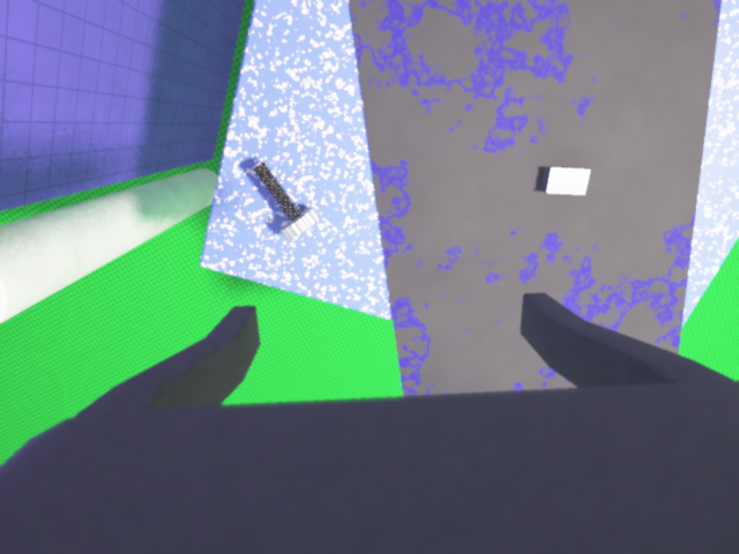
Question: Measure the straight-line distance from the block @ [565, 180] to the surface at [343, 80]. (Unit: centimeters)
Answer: 22.2 centimetres

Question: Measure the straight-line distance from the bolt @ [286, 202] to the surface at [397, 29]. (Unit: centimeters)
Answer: 17.4 centimetres

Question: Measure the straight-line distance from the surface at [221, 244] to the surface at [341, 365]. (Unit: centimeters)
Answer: 91.4 centimetres

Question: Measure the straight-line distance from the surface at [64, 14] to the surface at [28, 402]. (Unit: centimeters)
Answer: 128.3 centimetres

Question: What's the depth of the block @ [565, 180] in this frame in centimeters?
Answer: 39.5 centimetres

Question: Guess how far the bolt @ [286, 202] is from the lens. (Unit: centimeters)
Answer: 37.9 centimetres

